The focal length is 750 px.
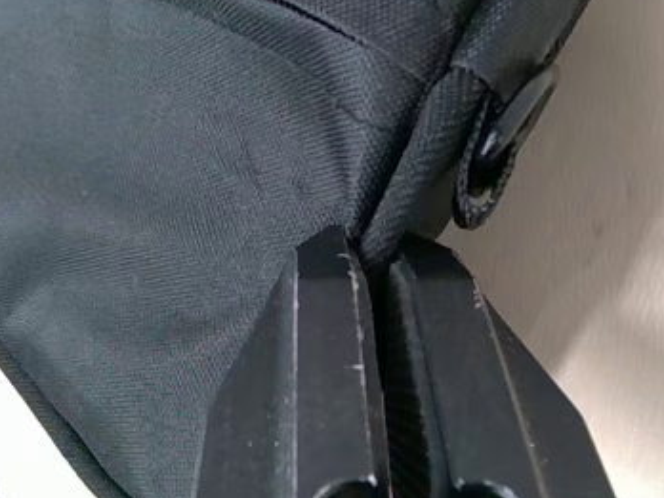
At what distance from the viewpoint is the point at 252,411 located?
2.59 inches

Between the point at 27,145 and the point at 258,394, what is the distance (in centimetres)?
11.1

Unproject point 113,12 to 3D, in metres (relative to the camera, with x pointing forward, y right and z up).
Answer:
(0.126, -0.038, 0.041)

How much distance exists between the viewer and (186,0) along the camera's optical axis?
0.111 meters

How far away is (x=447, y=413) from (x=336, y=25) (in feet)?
0.159

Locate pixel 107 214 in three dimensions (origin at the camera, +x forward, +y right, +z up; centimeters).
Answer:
(13.1, -4.0, 0.6)

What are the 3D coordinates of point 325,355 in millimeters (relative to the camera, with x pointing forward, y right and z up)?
(69, -1, -9)

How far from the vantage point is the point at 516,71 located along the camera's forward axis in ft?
0.290

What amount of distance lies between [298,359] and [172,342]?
0.188 feet

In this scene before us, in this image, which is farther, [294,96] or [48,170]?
[48,170]

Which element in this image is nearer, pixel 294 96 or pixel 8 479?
pixel 294 96

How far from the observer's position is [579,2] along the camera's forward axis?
0.095 m

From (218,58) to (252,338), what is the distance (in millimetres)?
51

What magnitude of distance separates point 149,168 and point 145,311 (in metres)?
0.024

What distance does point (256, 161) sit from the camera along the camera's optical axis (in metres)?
0.104

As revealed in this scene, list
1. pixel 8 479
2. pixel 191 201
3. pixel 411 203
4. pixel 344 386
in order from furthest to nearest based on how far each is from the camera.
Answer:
pixel 8 479
pixel 191 201
pixel 411 203
pixel 344 386

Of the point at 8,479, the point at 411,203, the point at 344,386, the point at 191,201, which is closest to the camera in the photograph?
the point at 344,386

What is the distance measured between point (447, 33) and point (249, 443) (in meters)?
0.050

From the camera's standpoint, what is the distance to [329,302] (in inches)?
2.99

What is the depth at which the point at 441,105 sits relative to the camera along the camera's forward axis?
0.085 m

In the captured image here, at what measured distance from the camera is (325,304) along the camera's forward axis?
0.076m

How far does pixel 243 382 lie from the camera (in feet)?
0.226
